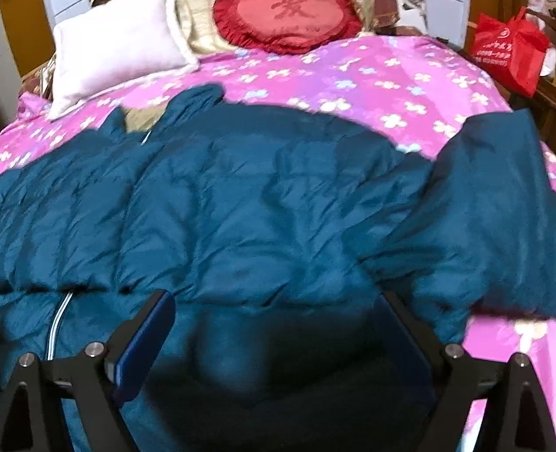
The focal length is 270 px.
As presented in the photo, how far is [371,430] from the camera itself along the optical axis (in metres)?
0.098

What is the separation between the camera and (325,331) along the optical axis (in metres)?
0.138

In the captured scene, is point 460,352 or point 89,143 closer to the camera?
point 460,352

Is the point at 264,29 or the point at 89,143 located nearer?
the point at 89,143

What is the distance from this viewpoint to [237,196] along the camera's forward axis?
18.4 cm

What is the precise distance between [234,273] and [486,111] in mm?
482

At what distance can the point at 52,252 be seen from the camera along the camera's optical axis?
0.500ft

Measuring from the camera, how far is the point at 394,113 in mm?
335

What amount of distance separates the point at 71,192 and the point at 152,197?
0.087 meters

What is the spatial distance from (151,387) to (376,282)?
0.459ft

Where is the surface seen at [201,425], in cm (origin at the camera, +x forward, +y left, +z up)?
(10.5, 3.8, -10.2)

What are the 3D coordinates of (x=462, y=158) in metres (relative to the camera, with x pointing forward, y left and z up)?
(0.136, -0.116, 0.041)

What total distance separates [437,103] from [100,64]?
0.745 metres

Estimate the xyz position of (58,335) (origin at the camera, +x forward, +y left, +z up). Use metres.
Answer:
(0.136, 0.160, -0.082)

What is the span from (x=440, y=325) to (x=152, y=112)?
41.0 centimetres

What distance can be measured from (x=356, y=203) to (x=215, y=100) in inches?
8.97

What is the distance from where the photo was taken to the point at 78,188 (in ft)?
0.622

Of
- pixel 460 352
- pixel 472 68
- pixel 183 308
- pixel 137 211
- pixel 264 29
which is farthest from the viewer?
pixel 264 29

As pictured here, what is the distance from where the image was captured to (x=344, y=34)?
64.1 cm

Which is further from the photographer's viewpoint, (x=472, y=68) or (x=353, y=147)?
(x=472, y=68)

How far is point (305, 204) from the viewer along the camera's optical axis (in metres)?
0.180

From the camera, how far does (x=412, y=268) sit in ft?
0.391

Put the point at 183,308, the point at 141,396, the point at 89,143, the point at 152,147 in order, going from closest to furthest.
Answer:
the point at 141,396, the point at 183,308, the point at 152,147, the point at 89,143
